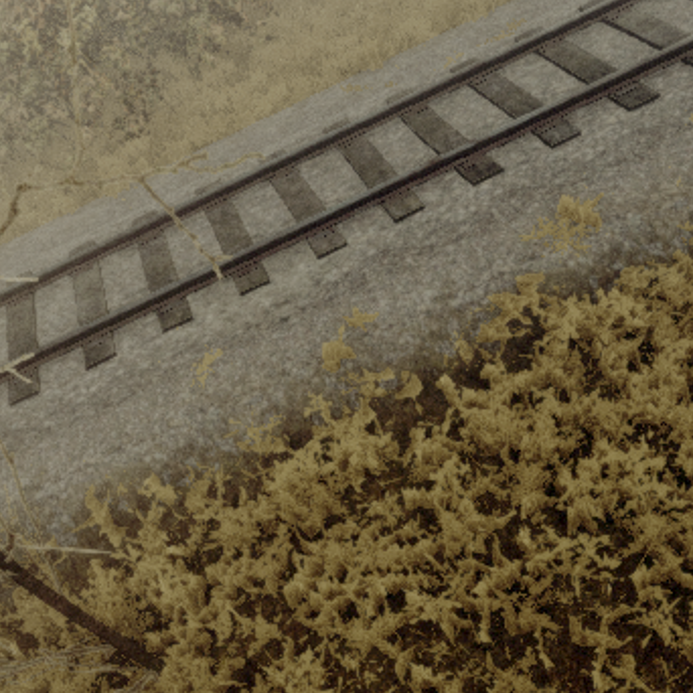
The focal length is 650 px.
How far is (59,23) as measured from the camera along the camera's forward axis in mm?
10395

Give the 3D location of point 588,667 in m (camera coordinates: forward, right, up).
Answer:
(5.30, 1.83, -2.48)

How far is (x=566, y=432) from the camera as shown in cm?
615

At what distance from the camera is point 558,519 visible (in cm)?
605

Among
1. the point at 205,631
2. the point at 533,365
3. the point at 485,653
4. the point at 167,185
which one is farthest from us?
the point at 167,185

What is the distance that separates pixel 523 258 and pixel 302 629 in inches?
175

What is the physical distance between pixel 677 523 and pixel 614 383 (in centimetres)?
169

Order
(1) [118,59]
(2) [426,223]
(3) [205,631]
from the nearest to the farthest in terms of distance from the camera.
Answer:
(3) [205,631]
(2) [426,223]
(1) [118,59]

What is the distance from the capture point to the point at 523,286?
7023mm

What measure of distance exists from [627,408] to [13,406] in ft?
22.1

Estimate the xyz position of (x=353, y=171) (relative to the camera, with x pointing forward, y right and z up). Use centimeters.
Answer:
(877, 5, 237)

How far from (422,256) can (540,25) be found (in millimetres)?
4742

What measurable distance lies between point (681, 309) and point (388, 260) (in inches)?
121

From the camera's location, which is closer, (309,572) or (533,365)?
(309,572)

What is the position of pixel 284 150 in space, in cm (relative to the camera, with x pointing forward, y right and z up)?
(938, -94, 286)

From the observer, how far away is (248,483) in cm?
681

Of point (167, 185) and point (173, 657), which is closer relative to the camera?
point (173, 657)

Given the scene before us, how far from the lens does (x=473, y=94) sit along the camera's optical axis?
9.21m

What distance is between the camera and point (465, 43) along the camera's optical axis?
1039 cm

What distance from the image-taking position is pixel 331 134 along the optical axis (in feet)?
29.6

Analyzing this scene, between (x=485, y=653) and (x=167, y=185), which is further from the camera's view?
(x=167, y=185)

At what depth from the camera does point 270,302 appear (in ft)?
25.0

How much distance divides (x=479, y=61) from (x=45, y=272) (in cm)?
674
